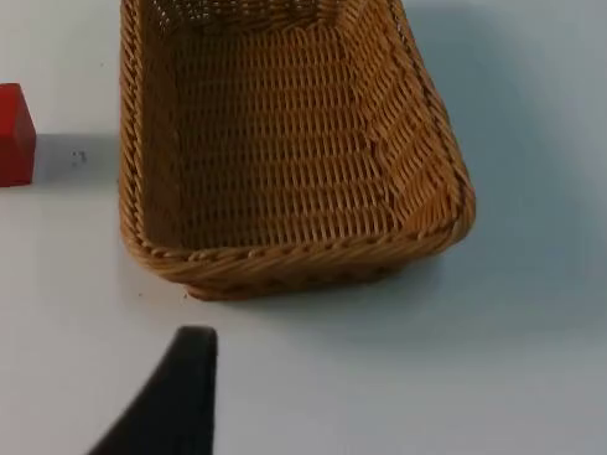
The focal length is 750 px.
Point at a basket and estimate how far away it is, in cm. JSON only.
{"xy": [292, 163], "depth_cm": 52.6}
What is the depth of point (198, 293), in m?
0.452
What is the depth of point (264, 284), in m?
0.446
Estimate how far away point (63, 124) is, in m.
0.561
